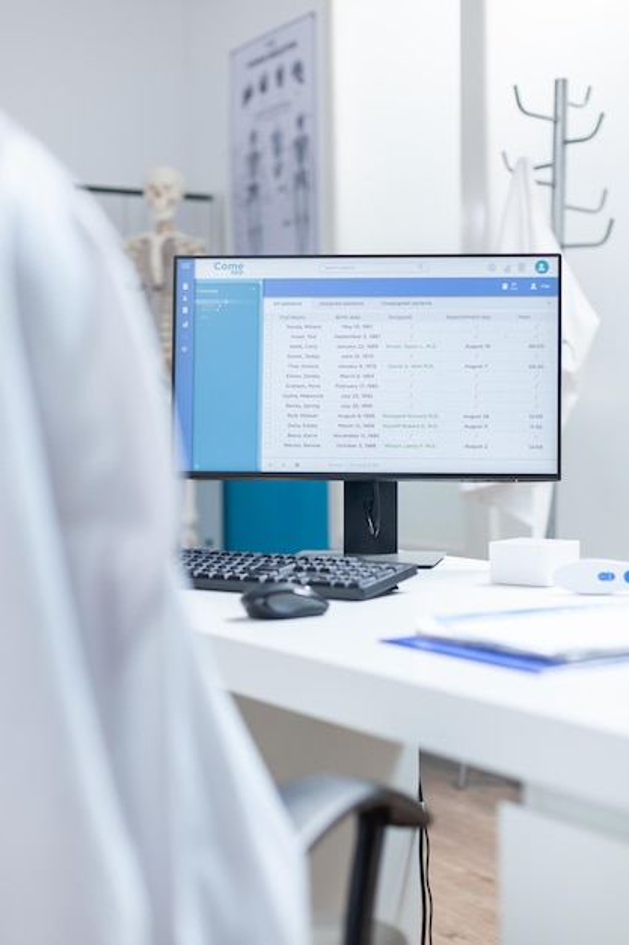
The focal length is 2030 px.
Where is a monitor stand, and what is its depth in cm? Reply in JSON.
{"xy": [377, 523], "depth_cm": 278.4}
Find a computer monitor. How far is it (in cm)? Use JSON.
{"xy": [367, 372], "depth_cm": 272.5}
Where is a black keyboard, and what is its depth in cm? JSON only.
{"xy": [294, 572], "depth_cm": 245.6}
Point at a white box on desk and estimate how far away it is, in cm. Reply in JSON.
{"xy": [530, 559], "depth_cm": 256.7}
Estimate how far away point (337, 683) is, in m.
2.00
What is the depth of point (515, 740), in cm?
184.8
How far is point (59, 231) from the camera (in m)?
1.54
